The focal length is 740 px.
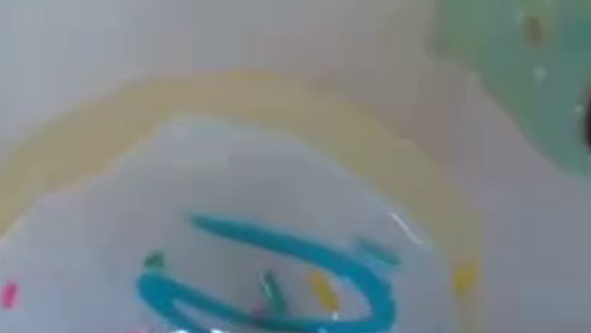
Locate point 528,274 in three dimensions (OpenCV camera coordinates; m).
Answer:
(0.037, 0.017, 0.116)

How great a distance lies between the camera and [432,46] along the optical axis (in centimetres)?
11.6

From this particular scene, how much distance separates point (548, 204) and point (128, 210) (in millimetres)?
64

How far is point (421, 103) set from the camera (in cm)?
11.7

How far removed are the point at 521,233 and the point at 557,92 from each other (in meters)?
0.039

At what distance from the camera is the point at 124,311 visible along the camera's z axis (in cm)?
9.5

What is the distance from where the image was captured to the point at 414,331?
0.090m

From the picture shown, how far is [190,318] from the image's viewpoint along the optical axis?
3.71 inches

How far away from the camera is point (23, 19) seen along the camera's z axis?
127mm

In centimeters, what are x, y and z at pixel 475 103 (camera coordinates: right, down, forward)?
(2.8, -0.9, 11.5)

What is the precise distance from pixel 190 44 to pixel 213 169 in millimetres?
41

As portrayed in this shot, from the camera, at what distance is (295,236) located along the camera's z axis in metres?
0.090

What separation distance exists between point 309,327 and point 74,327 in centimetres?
3.1

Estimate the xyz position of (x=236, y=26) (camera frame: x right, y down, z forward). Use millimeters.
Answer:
(-9, -22, 122)

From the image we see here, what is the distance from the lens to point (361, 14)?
0.117 m

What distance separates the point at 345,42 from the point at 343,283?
0.143 feet

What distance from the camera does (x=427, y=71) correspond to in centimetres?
11.6
